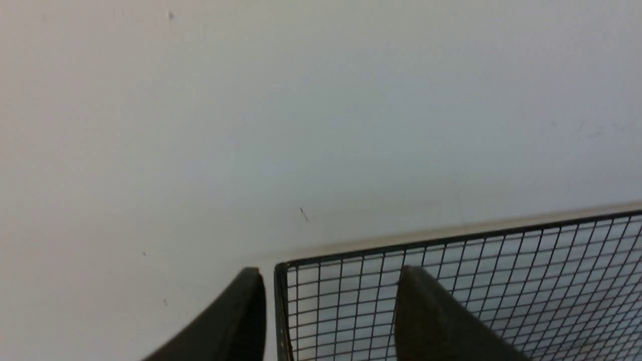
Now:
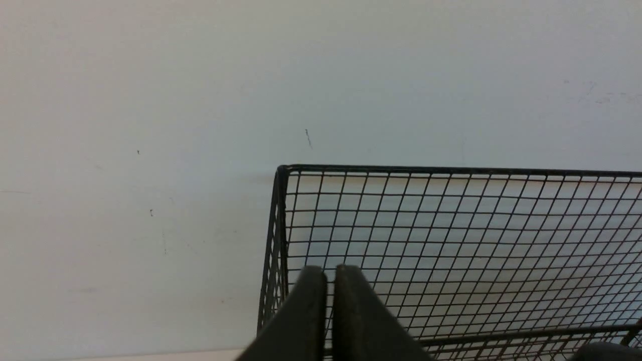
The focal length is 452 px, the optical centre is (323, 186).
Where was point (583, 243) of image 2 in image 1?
[590, 284]
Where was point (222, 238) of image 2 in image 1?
hidden
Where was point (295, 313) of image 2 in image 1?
on the gripper
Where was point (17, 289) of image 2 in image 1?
out of view
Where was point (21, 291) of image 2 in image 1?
out of view
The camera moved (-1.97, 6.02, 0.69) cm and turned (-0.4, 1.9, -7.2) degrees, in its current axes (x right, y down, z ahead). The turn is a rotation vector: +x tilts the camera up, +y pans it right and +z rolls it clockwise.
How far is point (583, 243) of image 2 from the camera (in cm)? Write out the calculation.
Same point in image 1: (590, 284)
Lens distortion: small
Without the rotation = (590, 284) rotated by (0.4, -1.9, 7.2) degrees = (556, 310)
Shift in y = 310 - 243 = 67 px
Pixels from centre = 310 - 186 = 124 px
Depth = (focal length × move down - pixels from centre × move ahead) / shift = (452 × 6.02 - 124 × 0.69) / 67 = (2721.04 - 85.56) / 67 = 2635.48 / 67 = 39.3 cm
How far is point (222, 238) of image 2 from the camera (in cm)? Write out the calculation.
Same point in image 1: hidden, so can't triangulate
Depth by eye ≈ 33.6 cm
